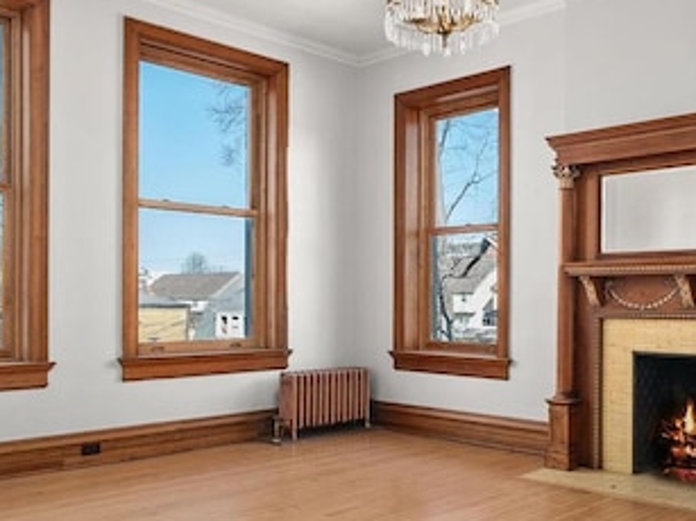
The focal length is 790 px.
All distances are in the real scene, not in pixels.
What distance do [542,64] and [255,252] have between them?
9.05 ft

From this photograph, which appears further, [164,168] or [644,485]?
[164,168]

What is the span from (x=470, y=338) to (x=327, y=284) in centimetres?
141

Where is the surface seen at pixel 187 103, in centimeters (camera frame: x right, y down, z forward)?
(-122, -121, 641)

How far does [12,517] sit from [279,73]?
4010 mm

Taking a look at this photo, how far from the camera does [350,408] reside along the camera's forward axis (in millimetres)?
6709

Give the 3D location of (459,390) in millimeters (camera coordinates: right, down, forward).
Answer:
(904, 1054, 6247)

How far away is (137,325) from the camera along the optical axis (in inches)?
230

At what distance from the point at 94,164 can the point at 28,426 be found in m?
1.80

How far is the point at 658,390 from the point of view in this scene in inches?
196

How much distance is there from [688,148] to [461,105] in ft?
7.63

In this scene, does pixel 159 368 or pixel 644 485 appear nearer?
pixel 644 485

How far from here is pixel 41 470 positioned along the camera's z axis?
5.32 m

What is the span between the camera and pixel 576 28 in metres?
5.40

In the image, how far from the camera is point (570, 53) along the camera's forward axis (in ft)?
17.8

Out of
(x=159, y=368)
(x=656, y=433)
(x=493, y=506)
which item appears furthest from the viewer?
(x=159, y=368)

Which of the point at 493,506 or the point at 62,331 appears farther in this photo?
the point at 62,331

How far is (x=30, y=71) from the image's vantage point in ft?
17.9

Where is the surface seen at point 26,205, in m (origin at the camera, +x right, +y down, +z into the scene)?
(-2.04, -0.34, 5.40)

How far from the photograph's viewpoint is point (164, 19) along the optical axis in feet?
20.0

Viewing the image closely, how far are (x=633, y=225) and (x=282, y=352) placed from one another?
3080 mm

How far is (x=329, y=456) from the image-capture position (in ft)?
18.7

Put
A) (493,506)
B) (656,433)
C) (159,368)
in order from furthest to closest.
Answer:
(159,368) > (656,433) > (493,506)
